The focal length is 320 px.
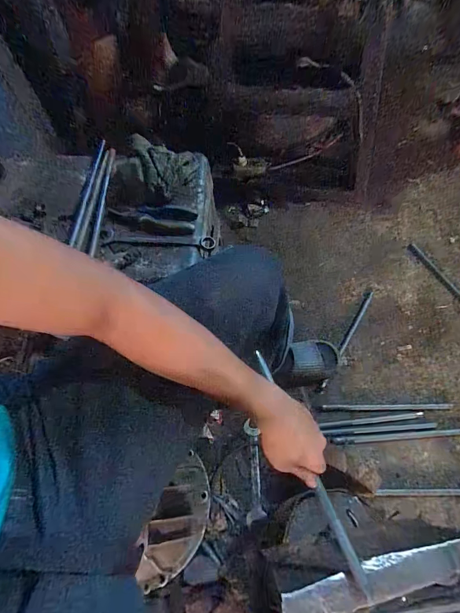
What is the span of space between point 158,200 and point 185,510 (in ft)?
2.054

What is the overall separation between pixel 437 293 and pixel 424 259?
119mm

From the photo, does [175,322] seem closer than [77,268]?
No

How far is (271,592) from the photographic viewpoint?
0.662 metres

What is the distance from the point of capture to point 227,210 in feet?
3.517

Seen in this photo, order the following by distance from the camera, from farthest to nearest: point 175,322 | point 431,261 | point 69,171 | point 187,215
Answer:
point 431,261, point 69,171, point 187,215, point 175,322

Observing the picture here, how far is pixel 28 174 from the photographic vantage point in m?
0.702

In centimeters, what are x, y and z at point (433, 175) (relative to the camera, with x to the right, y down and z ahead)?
(70.9, -45.7, 110.4)

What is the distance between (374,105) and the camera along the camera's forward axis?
2.952ft

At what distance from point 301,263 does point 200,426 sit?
56.1 centimetres

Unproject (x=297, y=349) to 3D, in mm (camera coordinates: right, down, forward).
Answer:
(178, 112, 849)

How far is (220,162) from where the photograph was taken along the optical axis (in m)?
1.116

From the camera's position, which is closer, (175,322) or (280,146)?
(175,322)

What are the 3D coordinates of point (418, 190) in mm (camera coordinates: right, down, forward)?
(646, -398, 1088)

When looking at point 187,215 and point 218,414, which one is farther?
point 218,414

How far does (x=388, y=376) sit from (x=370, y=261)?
1.178 ft

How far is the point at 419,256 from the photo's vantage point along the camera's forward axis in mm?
997

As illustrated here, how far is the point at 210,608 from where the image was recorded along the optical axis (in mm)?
668

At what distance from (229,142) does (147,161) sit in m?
0.529

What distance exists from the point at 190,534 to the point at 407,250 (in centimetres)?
97.5

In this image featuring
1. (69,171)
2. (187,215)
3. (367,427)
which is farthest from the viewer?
(367,427)

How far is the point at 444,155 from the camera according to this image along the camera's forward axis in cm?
113.9

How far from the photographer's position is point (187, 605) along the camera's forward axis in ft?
2.208
